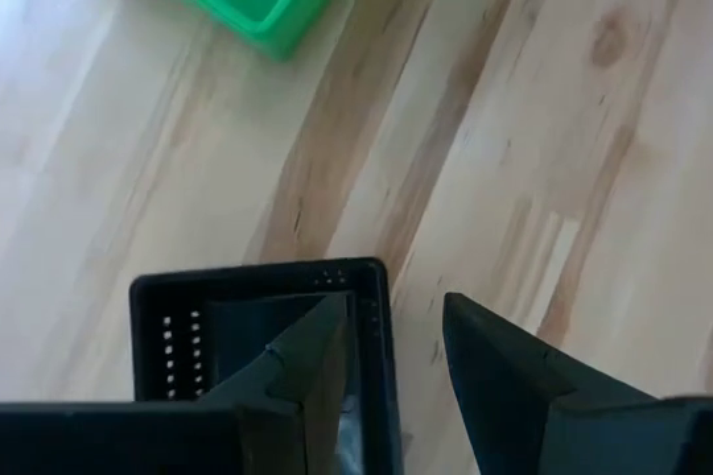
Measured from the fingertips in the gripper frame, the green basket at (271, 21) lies 5.3cm to the left, 8.4cm up and 12.7cm forward.
